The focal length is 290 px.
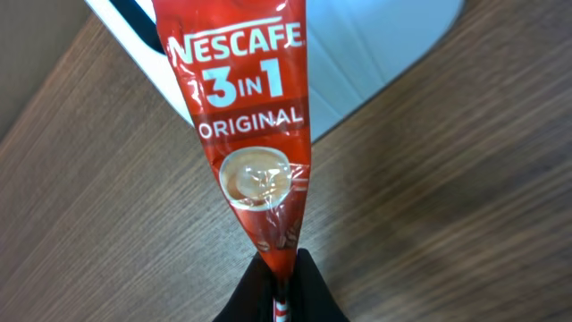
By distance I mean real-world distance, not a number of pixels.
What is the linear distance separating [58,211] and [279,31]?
0.249m

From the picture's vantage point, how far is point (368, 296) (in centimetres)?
12.5

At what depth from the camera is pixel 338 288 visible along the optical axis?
13.1cm

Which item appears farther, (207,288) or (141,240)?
(141,240)

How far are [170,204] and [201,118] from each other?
123mm

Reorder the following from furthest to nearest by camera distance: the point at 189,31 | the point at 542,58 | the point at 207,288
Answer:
the point at 207,288 → the point at 542,58 → the point at 189,31

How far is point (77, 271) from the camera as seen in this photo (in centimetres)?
21.3

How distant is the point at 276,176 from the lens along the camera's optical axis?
0.071m

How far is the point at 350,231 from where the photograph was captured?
12.9 cm

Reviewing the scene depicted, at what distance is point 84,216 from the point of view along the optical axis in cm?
21.1

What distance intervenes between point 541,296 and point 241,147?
116mm

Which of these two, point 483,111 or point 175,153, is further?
point 175,153

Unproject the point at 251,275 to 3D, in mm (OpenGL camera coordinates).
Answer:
(-9, -29, -74)

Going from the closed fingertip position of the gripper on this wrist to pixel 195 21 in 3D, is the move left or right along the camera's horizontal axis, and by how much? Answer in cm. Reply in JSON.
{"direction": "left", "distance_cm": 1.9}

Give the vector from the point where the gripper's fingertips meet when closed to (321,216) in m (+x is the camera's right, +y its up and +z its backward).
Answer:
(0.017, 0.008, -0.039)

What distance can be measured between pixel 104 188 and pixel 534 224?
0.238 m

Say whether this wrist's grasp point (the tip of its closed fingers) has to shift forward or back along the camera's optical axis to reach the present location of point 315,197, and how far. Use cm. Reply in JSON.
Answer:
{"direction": "forward", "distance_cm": 4.1}

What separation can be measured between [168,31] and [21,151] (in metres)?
0.275

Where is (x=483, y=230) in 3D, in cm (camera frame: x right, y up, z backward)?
(7.4, -2.6, -10.8)

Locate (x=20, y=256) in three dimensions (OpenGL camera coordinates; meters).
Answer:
(-0.230, -0.081, -0.247)

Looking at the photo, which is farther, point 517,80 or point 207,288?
point 207,288

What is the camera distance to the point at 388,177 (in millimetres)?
123

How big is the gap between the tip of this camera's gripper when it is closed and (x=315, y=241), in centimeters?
4.3

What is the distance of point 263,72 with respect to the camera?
65mm

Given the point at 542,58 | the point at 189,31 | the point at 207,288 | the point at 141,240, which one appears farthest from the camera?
the point at 141,240

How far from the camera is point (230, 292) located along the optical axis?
0.157 m

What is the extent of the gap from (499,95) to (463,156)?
0.026m
